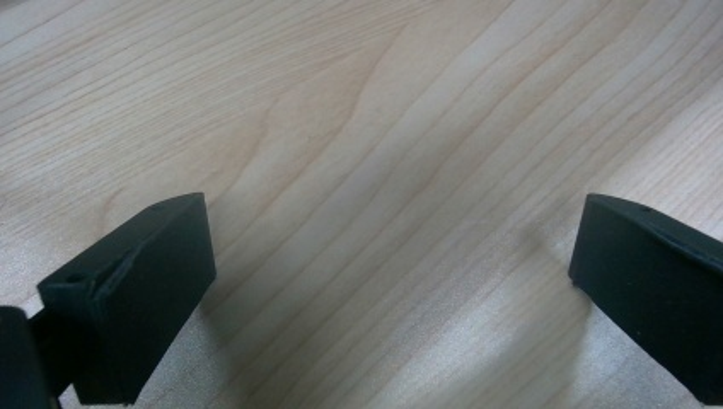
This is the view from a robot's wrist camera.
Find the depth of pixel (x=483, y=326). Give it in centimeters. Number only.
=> 10.6
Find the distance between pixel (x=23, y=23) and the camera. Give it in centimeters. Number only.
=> 14.1
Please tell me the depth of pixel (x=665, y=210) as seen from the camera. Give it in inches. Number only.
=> 4.6
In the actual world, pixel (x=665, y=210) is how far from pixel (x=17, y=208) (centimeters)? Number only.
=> 20.7
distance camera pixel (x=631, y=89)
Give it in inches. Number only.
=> 5.2
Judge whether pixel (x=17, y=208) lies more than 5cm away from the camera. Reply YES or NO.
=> YES
